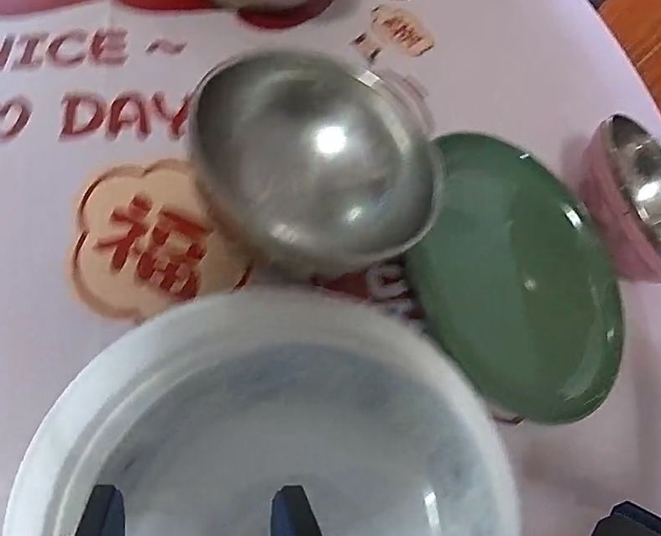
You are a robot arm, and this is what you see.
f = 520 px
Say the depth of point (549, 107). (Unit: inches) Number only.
16.2

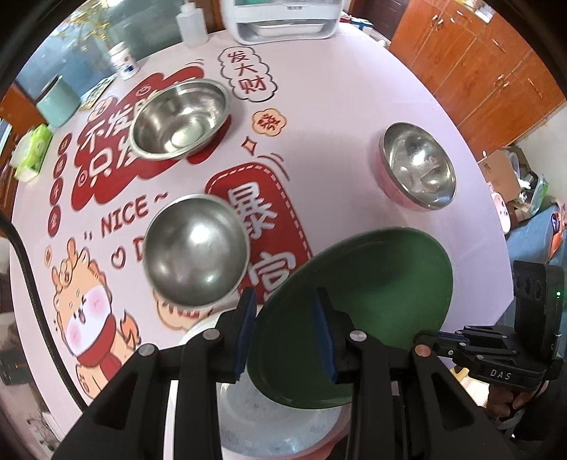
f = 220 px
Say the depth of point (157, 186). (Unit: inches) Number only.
10.2

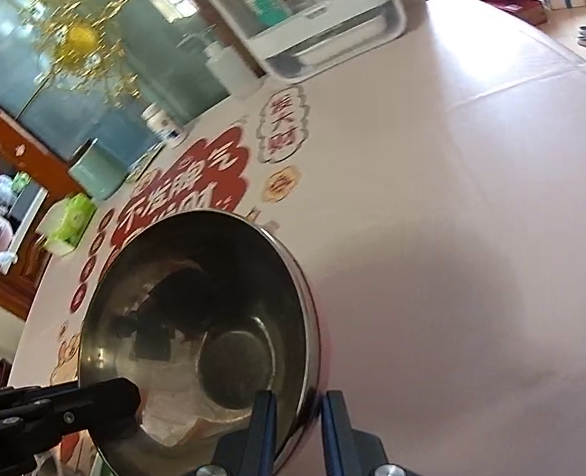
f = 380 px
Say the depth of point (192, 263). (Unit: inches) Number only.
6.9

